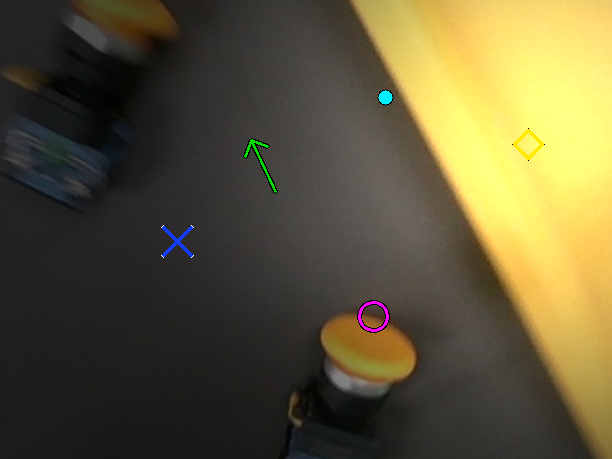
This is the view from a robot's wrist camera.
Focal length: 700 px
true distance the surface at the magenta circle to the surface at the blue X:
3.5 inches.
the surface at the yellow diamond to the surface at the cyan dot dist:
2.3 inches.
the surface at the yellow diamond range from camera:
10.6 inches.
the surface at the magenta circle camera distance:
11.6 inches.
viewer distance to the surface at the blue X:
11.3 inches.
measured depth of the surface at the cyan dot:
10.6 inches.
